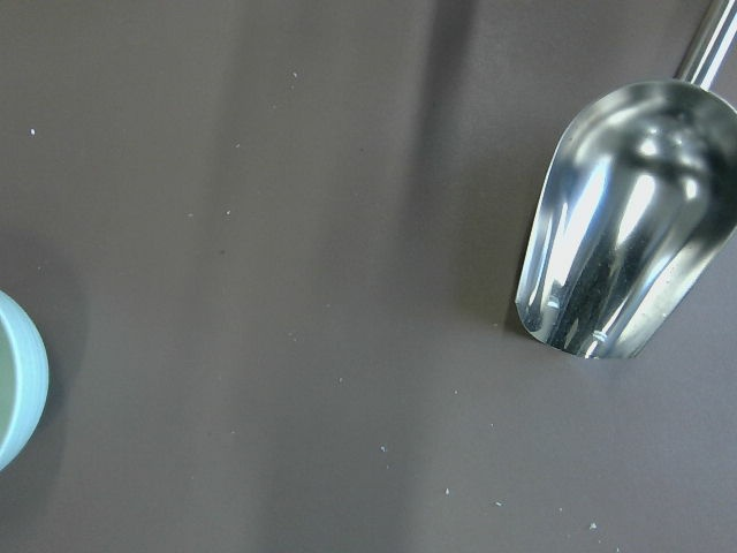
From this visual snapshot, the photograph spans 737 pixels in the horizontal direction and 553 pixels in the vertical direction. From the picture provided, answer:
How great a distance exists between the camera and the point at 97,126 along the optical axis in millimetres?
346

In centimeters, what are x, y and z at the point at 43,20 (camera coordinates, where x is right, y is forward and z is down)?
(-22.0, 35.7, -17.2)

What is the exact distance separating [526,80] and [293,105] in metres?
0.14

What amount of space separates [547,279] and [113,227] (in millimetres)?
266

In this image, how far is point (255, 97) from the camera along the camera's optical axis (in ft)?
1.10

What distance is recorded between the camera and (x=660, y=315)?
280 mm

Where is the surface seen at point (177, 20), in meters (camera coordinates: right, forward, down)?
(-0.125, 0.346, -0.166)

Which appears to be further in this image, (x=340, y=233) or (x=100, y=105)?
(x=100, y=105)

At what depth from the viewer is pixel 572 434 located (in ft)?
0.98

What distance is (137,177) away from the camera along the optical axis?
0.34 metres

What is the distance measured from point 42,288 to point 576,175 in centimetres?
33.1

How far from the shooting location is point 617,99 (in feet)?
0.92

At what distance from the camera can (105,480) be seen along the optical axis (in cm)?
32.5

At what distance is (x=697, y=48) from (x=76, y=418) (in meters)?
0.41

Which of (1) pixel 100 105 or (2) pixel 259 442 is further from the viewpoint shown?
(1) pixel 100 105

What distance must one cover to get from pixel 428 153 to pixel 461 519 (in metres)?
0.21

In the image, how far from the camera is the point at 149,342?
1.080ft

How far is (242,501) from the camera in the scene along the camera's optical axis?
0.32 meters

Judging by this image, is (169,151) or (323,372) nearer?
(323,372)

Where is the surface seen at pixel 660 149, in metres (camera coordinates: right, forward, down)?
(0.156, 0.285, -0.067)

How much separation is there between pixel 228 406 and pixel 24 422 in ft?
0.35
